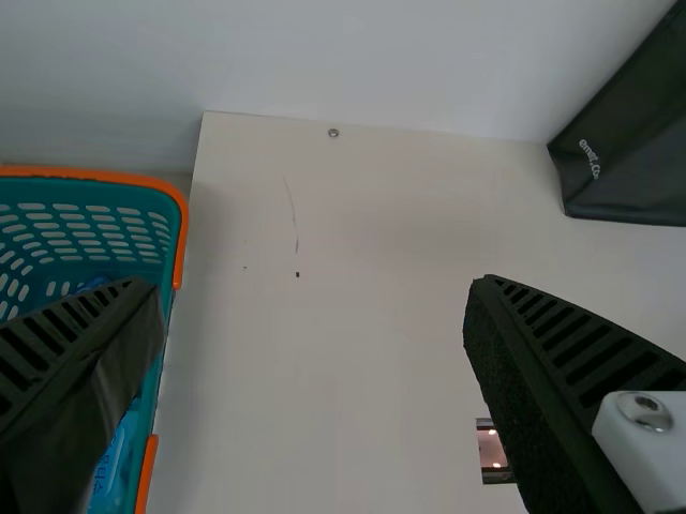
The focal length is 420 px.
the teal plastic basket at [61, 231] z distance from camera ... 503mm.
